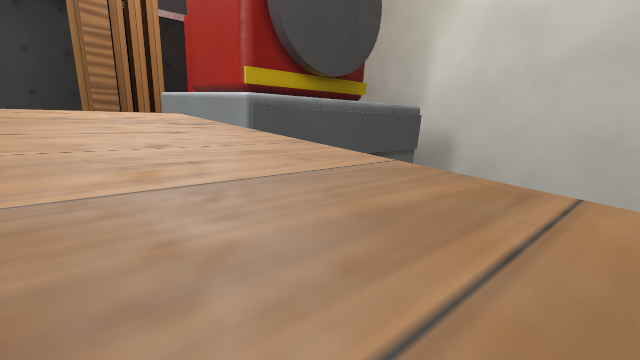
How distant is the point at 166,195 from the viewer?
14.3cm

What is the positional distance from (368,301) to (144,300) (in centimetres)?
5.5

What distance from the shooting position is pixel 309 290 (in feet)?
0.249

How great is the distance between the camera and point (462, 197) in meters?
0.169

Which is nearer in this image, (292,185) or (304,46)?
(292,185)

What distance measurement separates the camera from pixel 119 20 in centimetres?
158.9

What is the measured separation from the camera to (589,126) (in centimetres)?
126.6

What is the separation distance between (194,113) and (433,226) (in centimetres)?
120.1

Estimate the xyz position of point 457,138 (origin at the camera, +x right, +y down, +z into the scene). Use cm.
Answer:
(83.9, -25.3, 172.2)

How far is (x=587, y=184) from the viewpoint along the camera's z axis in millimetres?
1293

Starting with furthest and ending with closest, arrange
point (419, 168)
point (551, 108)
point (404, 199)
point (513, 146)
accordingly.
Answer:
point (513, 146), point (551, 108), point (419, 168), point (404, 199)

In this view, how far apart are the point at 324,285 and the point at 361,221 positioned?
50 mm

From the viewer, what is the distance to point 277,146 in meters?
0.328

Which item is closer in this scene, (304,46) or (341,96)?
(304,46)

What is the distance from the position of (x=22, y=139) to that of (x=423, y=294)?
385mm

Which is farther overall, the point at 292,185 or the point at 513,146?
the point at 513,146

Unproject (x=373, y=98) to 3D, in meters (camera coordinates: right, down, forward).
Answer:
(0.413, -0.629, 2.181)

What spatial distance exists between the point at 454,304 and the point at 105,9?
2.100 m

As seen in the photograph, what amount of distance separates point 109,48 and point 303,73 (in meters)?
1.191

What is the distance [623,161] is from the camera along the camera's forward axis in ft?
3.929

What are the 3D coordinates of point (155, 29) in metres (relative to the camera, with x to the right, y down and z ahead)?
(-0.992, -0.907, 1.702)

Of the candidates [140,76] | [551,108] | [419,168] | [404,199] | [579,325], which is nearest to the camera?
[579,325]

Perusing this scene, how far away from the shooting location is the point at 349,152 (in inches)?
12.40
